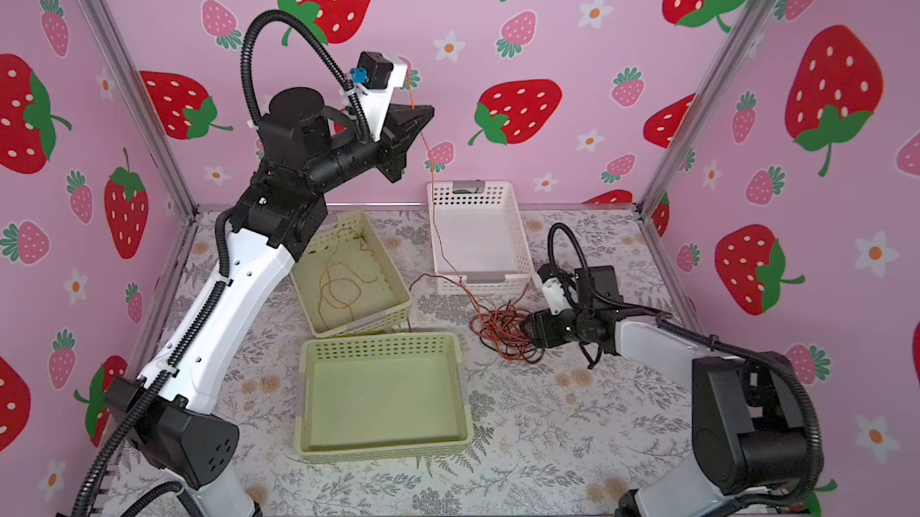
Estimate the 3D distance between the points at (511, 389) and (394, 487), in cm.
28.6
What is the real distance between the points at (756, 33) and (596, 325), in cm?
66.5
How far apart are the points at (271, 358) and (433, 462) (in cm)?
37.6
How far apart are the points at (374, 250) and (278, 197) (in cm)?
61.0
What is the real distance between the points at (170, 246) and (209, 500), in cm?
79.9
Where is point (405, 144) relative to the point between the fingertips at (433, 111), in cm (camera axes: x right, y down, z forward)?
-3.8, 5.8, -6.6
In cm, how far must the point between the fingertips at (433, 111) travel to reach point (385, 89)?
11.2
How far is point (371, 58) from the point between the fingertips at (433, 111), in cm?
14.1
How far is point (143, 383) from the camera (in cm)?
43.9
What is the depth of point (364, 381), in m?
0.938
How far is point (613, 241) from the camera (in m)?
1.171
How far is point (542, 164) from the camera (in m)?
1.169
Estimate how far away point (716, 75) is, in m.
0.968
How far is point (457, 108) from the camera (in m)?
1.062
